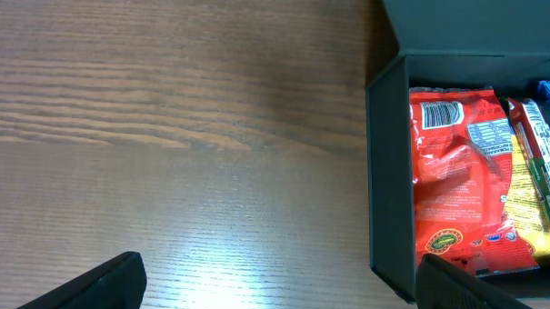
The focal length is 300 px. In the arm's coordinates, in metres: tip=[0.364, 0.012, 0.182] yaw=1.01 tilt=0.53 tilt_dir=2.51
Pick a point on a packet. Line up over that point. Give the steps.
Packet: at (466, 232)
Spot straight below the gripper: (267, 215)
Offset right in the image ≈ 0.157 m
Offset up in the image ≈ -0.008 m
Image right, in the arm's axes = (cos(yaw), sin(yaw)) = (cos(1.01), sin(1.01)) = (0.532, 0.847)
Image up, in the arm's axes = (-sin(yaw), cos(yaw)) = (-0.847, 0.532)
Move = offset right * image right + offset up * image up = 0.157 * (0.532, 0.847) + (-0.008) * (-0.847, 0.532) = (0.090, 0.129) m
New position = tip + move = (0.364, 0.012) + (0.090, 0.129) = (0.454, 0.141) m
Length of the move = sqrt(0.090^2 + 0.129^2) = 0.157 m
Lined up to begin with (within 0.02 m)? 0.157 >= 0.02, so no
